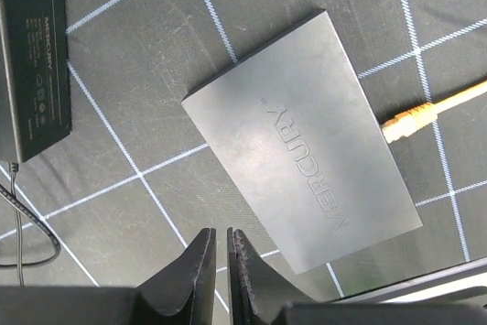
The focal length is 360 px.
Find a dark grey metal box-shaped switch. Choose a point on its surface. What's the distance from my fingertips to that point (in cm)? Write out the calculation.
Where the fingertips would meet: at (219, 236), depth ≈ 14.9 cm
Dark grey metal box-shaped switch: at (286, 122), depth ≈ 22.3 cm
Ahead = object depth - fingertip depth = 22.3 - 14.9 = 7.4 cm
Right of the fingertips ≈ 4.0 cm
Down from the fingertips ≈ -6.2 cm
Distance = √(ahead² + right² + down²) = √(7.4² + 4.0² + (-6.2)²) = 10.4 cm
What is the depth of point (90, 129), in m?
0.27
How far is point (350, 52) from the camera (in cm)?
22.3
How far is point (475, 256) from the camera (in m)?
0.29
